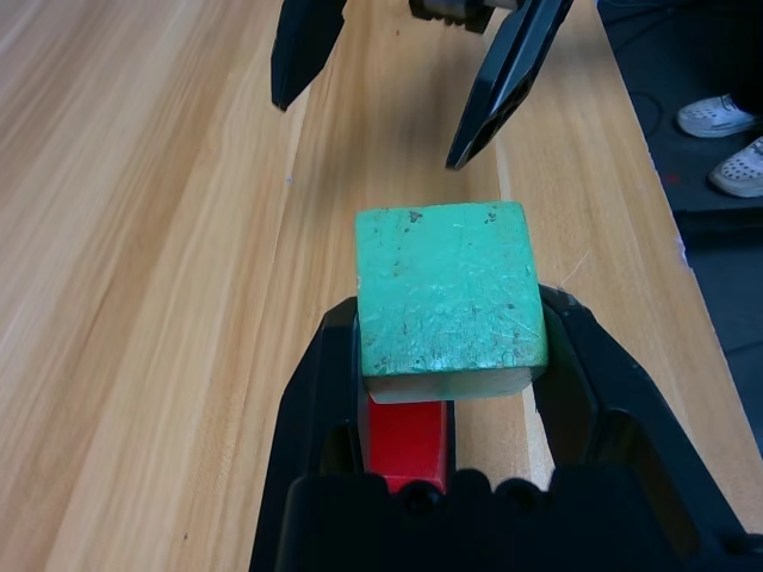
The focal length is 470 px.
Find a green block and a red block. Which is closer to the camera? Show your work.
Green block: pixel (451, 310), depth ≈ 10.0 cm
Red block: pixel (409, 431), depth ≈ 18.1 cm
Compare the depths: 10.0 < 18.1
Closer: green block
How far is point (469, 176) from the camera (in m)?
0.299
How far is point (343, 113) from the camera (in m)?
0.351
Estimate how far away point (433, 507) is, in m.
0.062
